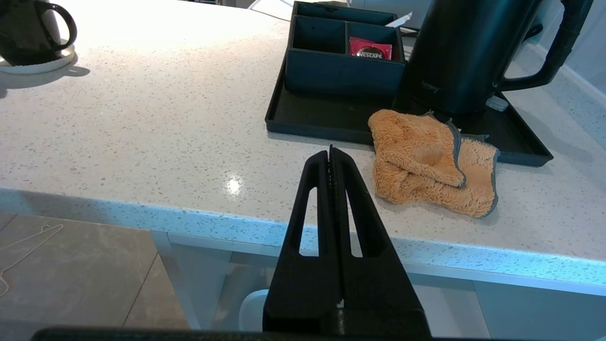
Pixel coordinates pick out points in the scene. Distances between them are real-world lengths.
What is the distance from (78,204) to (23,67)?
263 millimetres

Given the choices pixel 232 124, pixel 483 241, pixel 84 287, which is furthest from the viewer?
pixel 84 287

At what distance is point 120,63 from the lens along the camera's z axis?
44.2 centimetres

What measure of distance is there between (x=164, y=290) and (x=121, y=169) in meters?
0.930

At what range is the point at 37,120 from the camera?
0.333 m

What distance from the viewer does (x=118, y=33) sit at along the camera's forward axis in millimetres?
525

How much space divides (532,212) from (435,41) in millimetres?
242

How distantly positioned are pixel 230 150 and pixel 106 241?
44.72 inches

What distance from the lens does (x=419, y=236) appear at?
26.0 cm

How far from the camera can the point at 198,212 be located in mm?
261

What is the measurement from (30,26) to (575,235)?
0.665 meters

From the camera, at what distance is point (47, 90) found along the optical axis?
377 millimetres

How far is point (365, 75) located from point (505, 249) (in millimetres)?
263

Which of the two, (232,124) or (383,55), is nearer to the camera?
(232,124)

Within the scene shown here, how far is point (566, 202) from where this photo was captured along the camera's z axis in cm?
31.3

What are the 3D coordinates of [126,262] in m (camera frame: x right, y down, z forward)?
(-0.659, 0.332, 1.115)

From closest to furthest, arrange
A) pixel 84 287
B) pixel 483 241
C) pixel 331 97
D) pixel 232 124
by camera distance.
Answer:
pixel 483 241, pixel 232 124, pixel 331 97, pixel 84 287

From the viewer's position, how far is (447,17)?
371 mm

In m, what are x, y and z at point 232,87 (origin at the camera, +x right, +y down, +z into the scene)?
(-0.098, -0.120, 0.418)

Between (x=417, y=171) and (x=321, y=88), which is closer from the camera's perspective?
(x=417, y=171)

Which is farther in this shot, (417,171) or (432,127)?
(432,127)

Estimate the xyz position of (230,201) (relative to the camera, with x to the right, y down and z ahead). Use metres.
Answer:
(-0.065, 0.025, 0.270)

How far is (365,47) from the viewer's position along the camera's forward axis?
443 millimetres
